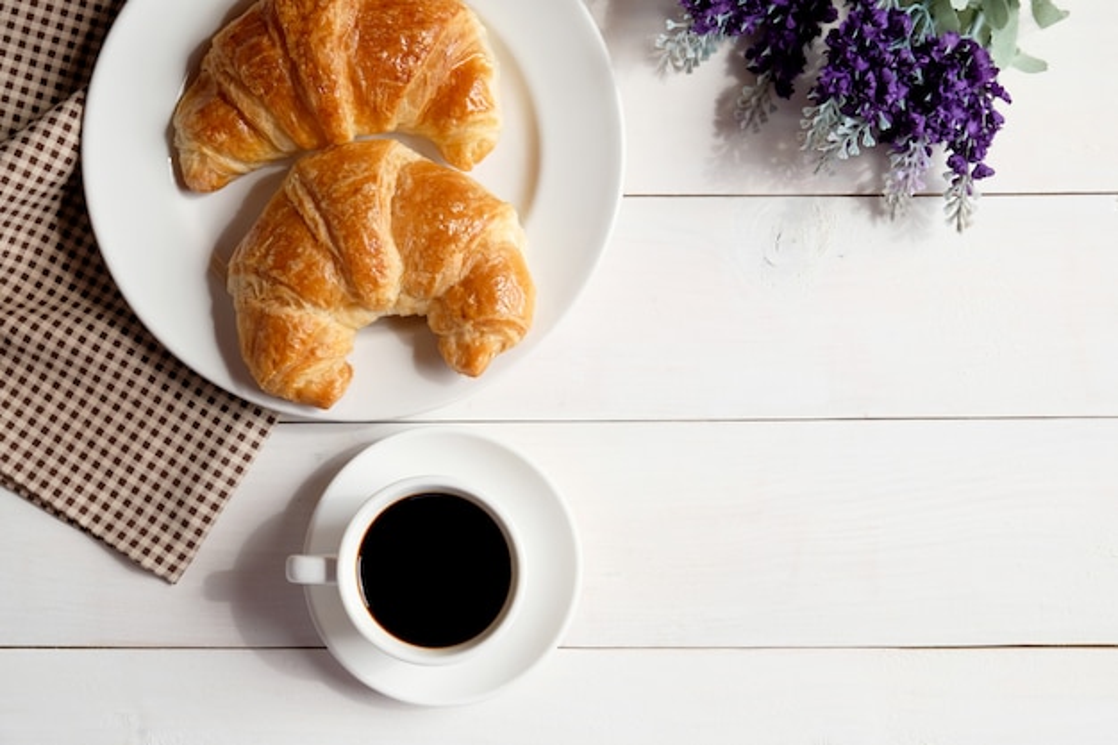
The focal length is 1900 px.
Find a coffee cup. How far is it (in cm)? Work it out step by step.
Pixel: (424, 570)
Endpoints: (288, 563), (522, 576)
Size in the image = √((522 - 288)² + (576 - 563)²) = 234 px
Actual size ≈ 11.3 cm
Distance from the camera = focal length × actual size / size in the image = 1900 × 11.3 / 234 = 91.8 cm
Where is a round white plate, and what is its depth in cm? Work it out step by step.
Pixel: (538, 563)
Endpoints: (442, 427), (467, 703)
Size in the image = √((467 - 442)² + (703 - 427)²) = 277 px
Actual size ≈ 13.6 cm
Distance from the camera = focal length × actual size / size in the image = 1900 × 13.6 / 277 = 93.3 cm
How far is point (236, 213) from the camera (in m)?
0.941
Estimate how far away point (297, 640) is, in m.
0.964
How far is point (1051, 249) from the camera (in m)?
0.978
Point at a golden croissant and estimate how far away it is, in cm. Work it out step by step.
Pixel: (374, 268)
Endpoints: (234, 297), (524, 236)
Size in the image = √((524 - 234)² + (297 - 236)²) = 296 px
Actual size ≈ 14.0 cm
Distance from the camera = focal length × actual size / size in the image = 1900 × 14.0 / 296 = 89.9 cm
